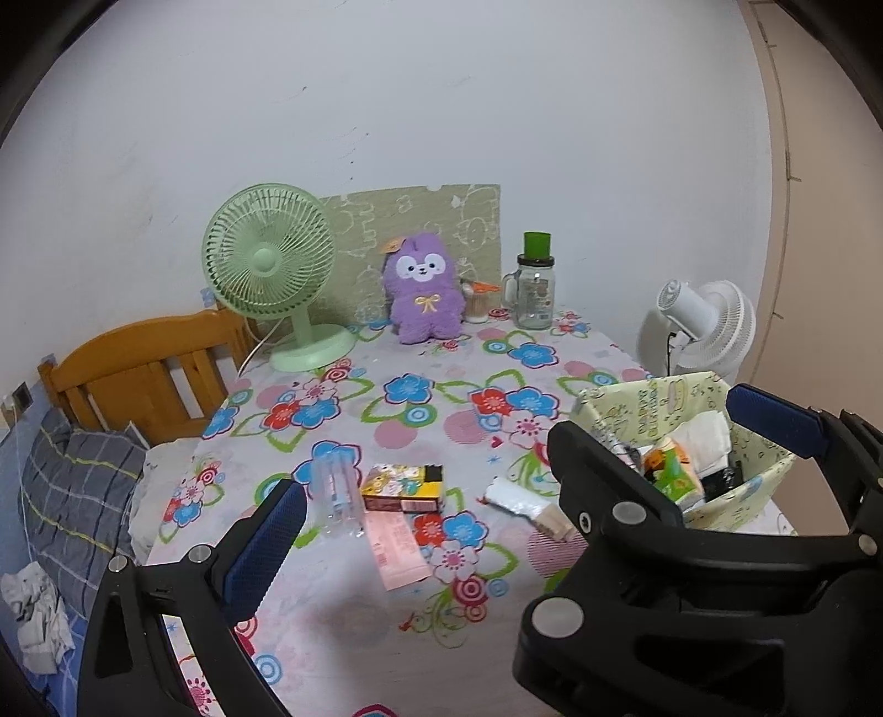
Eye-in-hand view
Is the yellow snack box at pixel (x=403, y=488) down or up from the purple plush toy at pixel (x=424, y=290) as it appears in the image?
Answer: Down
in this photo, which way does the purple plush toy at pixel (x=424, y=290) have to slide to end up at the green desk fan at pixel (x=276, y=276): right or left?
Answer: Left
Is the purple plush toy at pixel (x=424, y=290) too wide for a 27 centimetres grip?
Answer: No
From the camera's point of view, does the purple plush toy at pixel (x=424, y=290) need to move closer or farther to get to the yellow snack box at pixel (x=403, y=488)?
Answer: Closer
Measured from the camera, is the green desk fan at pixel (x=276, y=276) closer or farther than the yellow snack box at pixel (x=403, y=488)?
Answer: Farther
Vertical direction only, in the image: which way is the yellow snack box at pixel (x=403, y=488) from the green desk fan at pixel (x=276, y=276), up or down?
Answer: Down
